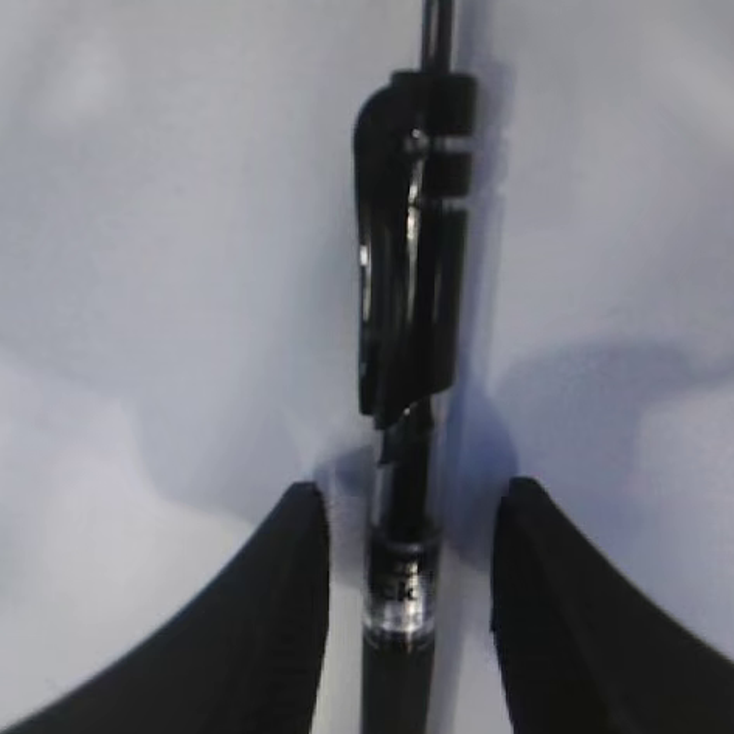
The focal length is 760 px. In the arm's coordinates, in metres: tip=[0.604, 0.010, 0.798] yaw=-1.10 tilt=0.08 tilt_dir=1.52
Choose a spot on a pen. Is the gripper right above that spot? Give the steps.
Pen: at (407, 357)
Spot straight below the gripper: (405, 502)
Offset right in the image: about 0.000 m
Offset up in the image: about 0.027 m
Image right, in the arm's axes = (cos(yaw), sin(yaw)) = (cos(-1.10), sin(-1.10)) = (0.454, -0.891)
Image up, in the arm's axes = (-sin(yaw), cos(yaw)) = (0.891, 0.454)
Move = offset right * image right + offset up * image up = 0.000 * (0.454, -0.891) + 0.027 * (0.891, 0.454) = (0.024, 0.012) m
New position = tip + move = (0.604, 0.010) + (0.024, 0.012) = (0.628, 0.022) m
Length of the move = sqrt(0.024^2 + 0.012^2) = 0.027 m
Lined up (within 0.02 m)? 0.027 >= 0.02, so no
